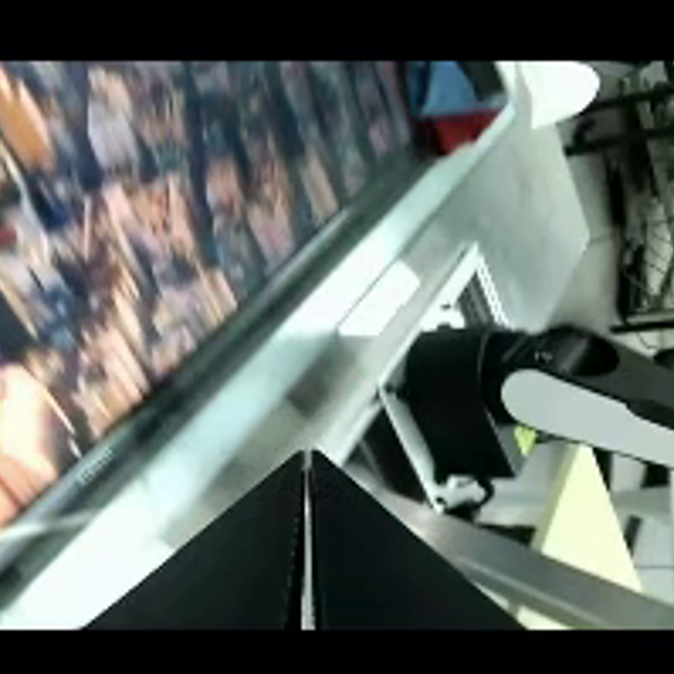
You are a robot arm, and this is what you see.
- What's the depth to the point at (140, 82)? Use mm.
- Maybe 550 millimeters.
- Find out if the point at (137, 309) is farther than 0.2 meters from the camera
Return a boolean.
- True
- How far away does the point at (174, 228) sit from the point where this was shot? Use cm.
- It's roughly 56.3 centimeters from the lens.
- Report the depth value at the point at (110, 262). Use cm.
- The depth is 51.8 centimeters.
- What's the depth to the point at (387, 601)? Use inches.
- Approximately 4.2 inches.
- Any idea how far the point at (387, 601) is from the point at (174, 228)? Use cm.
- roughly 48.3 centimeters
